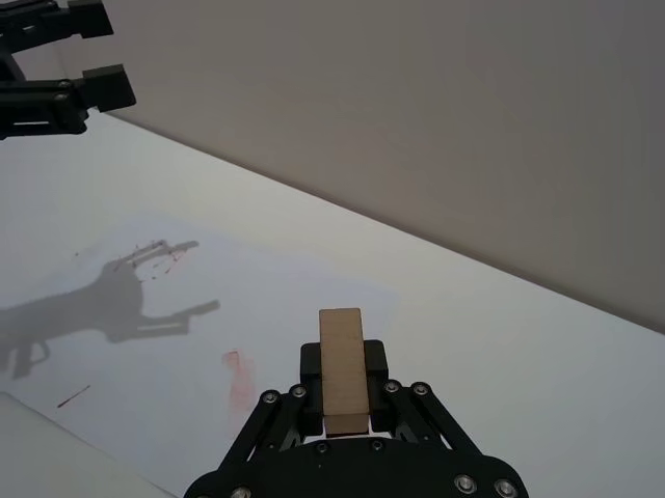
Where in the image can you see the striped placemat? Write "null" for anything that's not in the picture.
null
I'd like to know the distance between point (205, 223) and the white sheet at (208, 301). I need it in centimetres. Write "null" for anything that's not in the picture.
About 9.7 centimetres
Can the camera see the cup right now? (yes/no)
No
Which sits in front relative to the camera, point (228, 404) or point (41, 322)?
Point (228, 404)
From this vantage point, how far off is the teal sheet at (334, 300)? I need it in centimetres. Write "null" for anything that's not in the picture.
null
